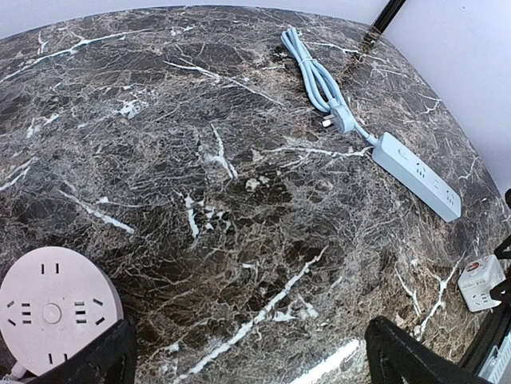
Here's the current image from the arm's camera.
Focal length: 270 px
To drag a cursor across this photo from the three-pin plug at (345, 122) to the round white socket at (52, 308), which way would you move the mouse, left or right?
left
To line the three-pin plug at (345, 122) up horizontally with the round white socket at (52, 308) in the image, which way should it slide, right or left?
left
